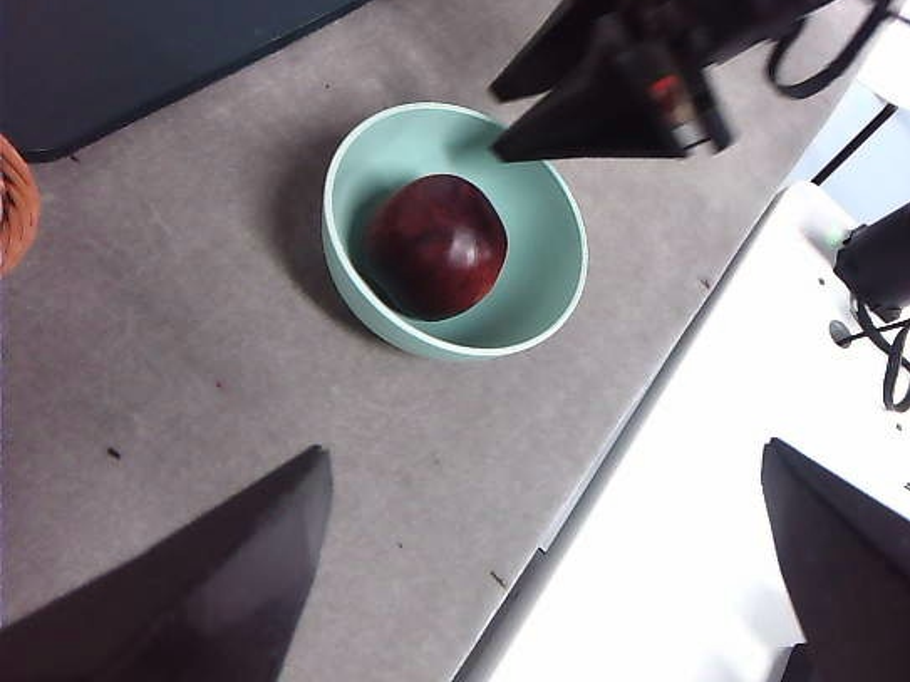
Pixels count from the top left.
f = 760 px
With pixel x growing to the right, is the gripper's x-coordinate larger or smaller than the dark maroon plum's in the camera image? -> Larger.
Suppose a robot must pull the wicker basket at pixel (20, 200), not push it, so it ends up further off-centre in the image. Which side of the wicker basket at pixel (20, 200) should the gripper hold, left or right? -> Left.
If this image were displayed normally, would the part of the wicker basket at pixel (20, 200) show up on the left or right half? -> Left.
